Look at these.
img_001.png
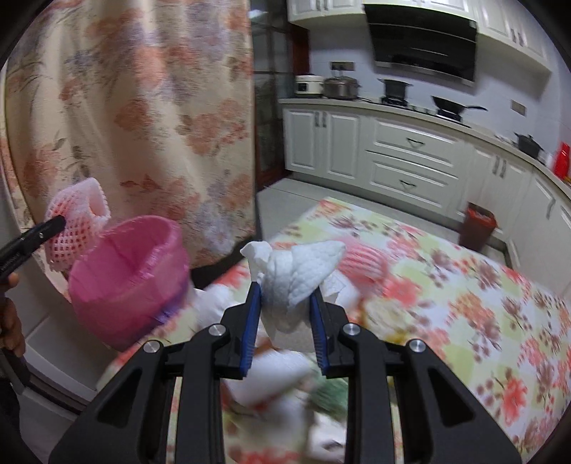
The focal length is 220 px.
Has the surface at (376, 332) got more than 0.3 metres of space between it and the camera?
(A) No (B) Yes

(A) No

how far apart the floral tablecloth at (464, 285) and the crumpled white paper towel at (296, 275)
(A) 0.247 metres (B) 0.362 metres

(B) 0.362 metres

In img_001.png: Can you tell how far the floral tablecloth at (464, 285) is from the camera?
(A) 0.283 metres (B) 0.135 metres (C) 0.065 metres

(A) 0.283 metres

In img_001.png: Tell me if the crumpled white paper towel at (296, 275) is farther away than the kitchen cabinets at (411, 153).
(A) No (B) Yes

(A) No

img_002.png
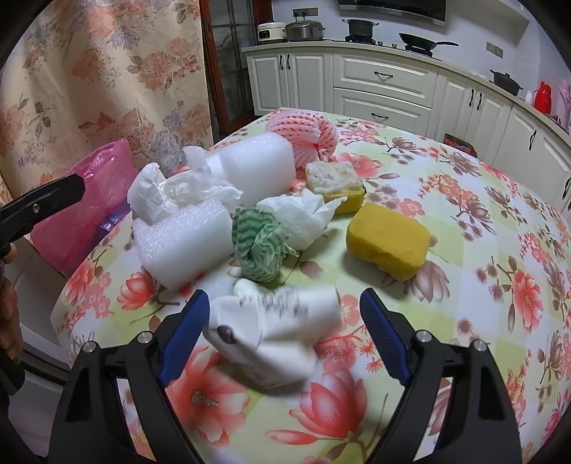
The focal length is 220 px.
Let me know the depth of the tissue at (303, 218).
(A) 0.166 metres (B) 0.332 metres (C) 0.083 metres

(A) 0.166 metres

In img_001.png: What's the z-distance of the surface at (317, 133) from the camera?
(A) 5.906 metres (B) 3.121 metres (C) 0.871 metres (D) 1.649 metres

(D) 1.649 metres

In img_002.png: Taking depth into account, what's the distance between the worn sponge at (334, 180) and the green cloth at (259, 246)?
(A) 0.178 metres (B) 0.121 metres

(B) 0.121 metres

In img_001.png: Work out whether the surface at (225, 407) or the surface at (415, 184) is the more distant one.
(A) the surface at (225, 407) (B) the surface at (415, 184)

(B) the surface at (415, 184)

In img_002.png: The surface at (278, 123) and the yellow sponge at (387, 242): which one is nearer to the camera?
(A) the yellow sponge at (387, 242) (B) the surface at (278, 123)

(A) the yellow sponge at (387, 242)

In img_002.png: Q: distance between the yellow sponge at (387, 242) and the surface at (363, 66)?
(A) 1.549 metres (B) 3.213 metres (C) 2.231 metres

(A) 1.549 metres

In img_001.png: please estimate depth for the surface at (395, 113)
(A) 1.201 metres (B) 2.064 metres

(A) 1.201 metres

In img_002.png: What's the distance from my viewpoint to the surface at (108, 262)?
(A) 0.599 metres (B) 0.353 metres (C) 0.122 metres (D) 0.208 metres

(D) 0.208 metres

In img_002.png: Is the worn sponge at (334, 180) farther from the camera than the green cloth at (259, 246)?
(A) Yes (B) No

(A) Yes

